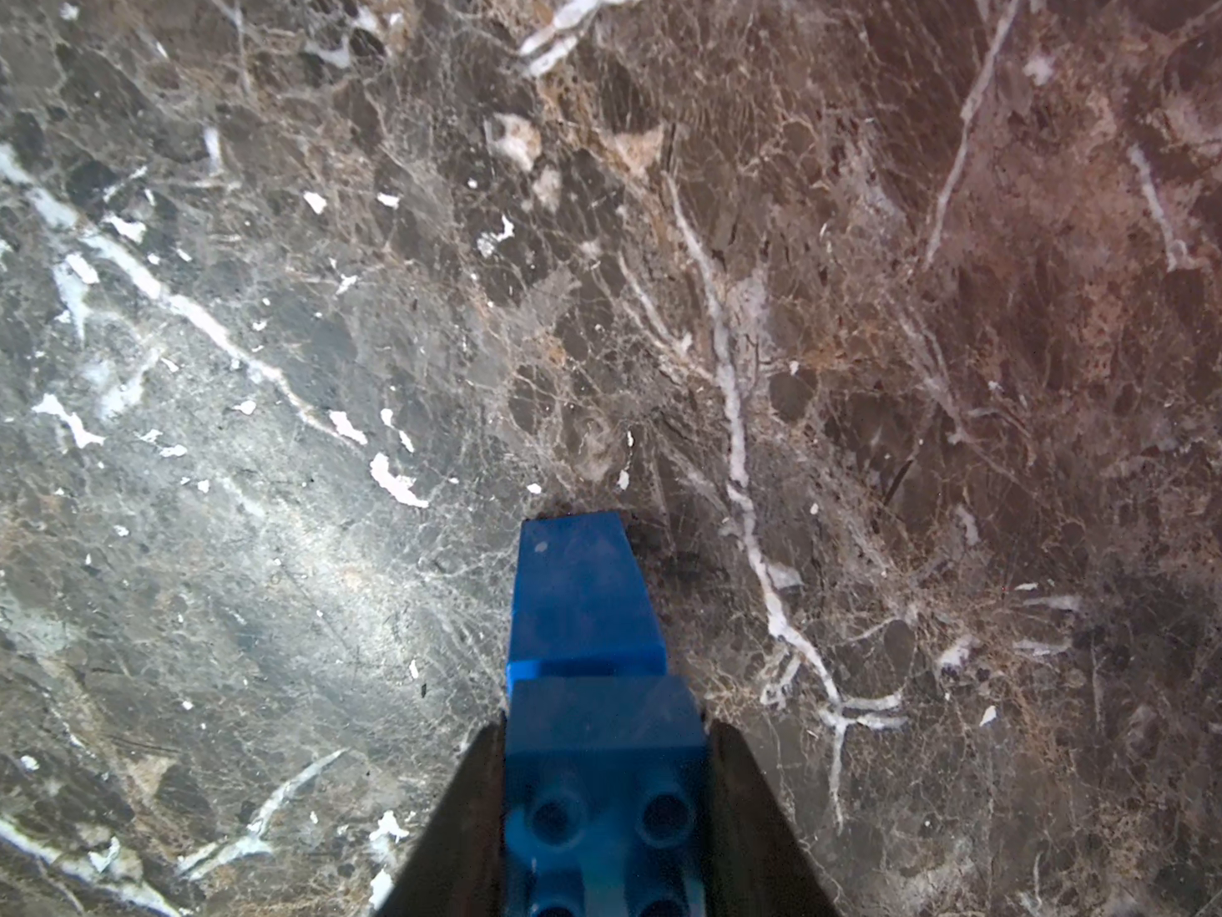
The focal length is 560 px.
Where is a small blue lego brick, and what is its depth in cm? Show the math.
Position in the image: (586, 630)
Endpoints: (512, 608), (646, 591)
Span in pixels = √((646 - 512)² + (608 - 591)²) = 135 px
True span ≈ 3.2 cm
Distance from the camera = focal length · true span / span in pixels = 560 · 3.2 / 135 = 13.3 cm
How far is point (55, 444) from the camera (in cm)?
16.4
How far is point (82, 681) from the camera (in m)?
0.18
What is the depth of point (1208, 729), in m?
0.23
